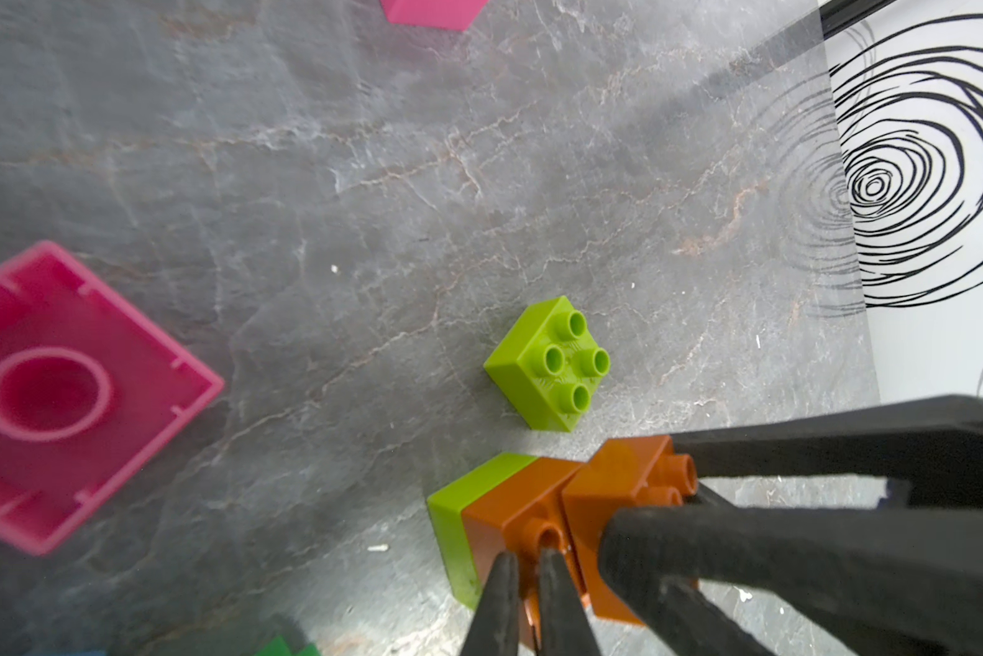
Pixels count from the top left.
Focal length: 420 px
Between the pink brick at (66, 388) and the lime base brick at (460, 494), the object the gripper's fingertips would have to travel farther to reach is the pink brick.
Given the location of the pink brick at (66, 388), the move that brings the orange brick at (634, 473) there in camera terms is 101 mm left, 22 mm up and 31 mm back.
